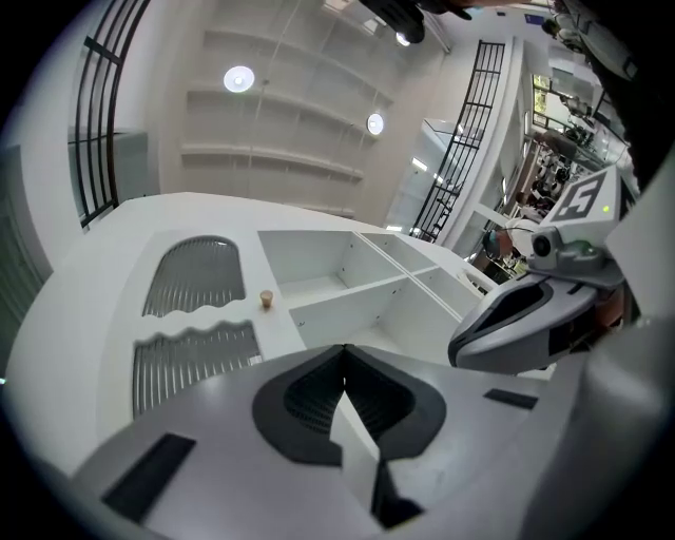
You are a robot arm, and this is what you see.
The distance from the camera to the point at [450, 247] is 3.58 m.
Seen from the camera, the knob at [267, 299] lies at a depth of 0.23 m.
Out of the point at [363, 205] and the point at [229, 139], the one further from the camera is the point at [363, 205].
